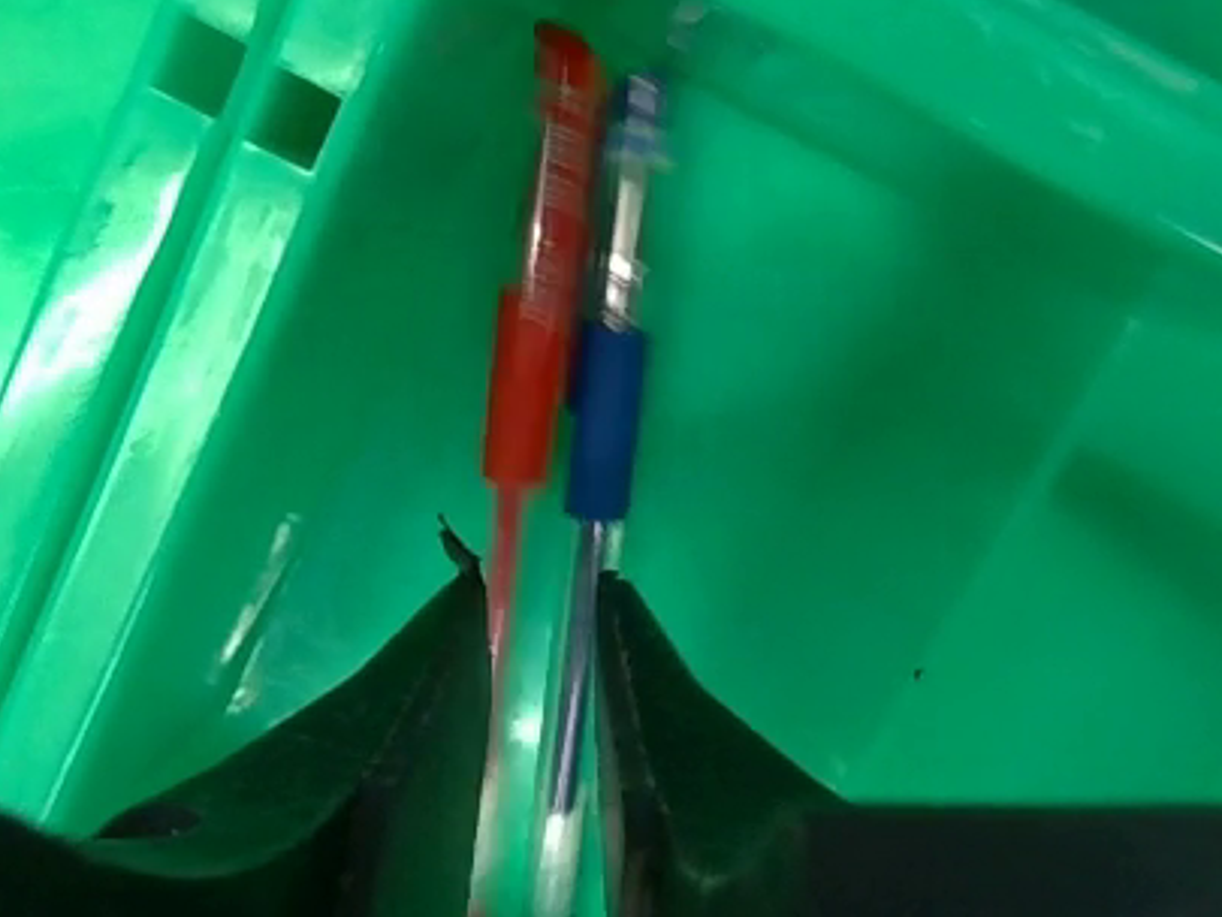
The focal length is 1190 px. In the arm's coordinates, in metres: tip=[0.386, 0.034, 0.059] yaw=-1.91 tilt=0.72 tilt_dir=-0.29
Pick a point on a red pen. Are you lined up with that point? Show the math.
Red pen: at (553, 224)
Spot straight below the gripper: (560, 543)
Offset right in the image ≈ 0.001 m
Offset up in the image ≈ 0.048 m
Image right, in the arm's axes = (cos(yaw), sin(yaw)) = (cos(-1.91), sin(-1.91)) = (-0.333, -0.943)
Image up, in the arm's axes = (-sin(yaw), cos(yaw)) = (0.943, -0.333)
Move = offset right · image right + offset up · image up = 0.001 · (-0.333, -0.943) + 0.048 · (0.943, -0.333) = (0.045, -0.017) m
Target = tip + move = (0.386, 0.034) + (0.045, -0.017) = (0.431, 0.017) m
Length of the move = √(0.045² + (-0.017)²) = 0.048 m
Lined up (within 0.02 m)? 0.048 ≥ 0.02, so no
